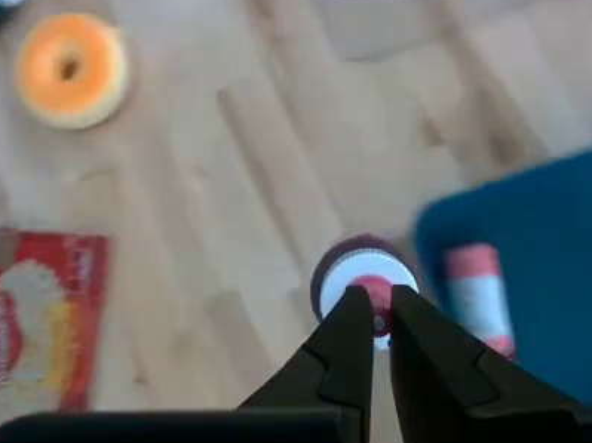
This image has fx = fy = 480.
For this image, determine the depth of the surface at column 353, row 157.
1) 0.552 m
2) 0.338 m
2) 0.338 m
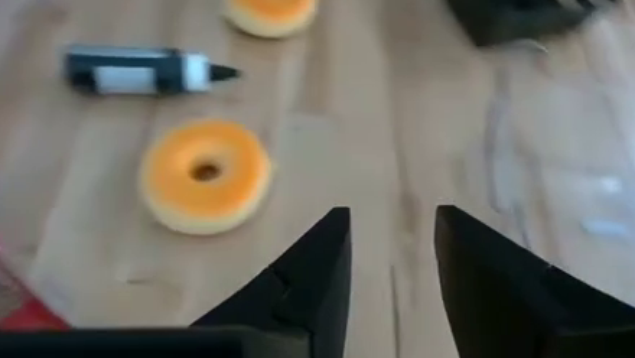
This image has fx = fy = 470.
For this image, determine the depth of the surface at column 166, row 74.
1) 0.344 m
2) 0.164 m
1) 0.344 m
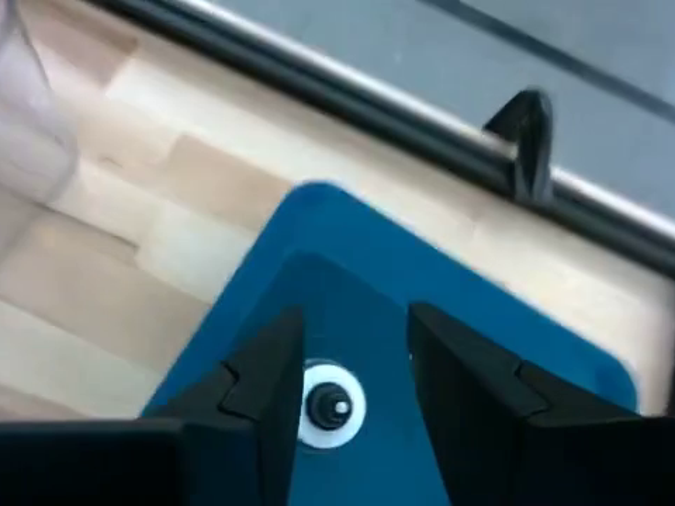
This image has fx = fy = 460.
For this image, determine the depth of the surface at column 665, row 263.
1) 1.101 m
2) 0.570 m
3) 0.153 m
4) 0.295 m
4) 0.295 m
